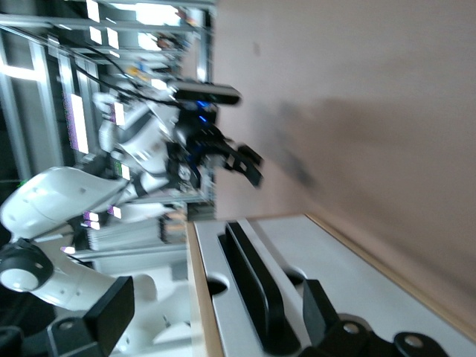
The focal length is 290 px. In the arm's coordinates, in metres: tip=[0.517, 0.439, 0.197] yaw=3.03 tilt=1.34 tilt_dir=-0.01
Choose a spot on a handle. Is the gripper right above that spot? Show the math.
Handle: pixel (253, 290)
Spot straight below the gripper: right of the picture
Offset right in the picture: about -0.069 m
Offset up in the picture: about -0.055 m
Picture right, in the arm's axes = (cos(yaw), sin(yaw)) = (cos(3.03), sin(3.03)) = (-0.994, 0.111)
Picture up, in the arm's axes = (-sin(yaw), cos(yaw)) = (-0.111, -0.994)
Move = offset right * picture right + offset up * picture up = -0.069 * (-0.994, 0.111) + (-0.055) * (-0.111, -0.994) = (0.075, 0.047) m
New position = tip + move = (0.517, 0.439) + (0.075, 0.047) = (0.592, 0.486) m
Distance to move = sqrt(0.075^2 + 0.047^2) = 0.089 m
Lined up (within 0.02 m)? 0.089 >= 0.02, so no
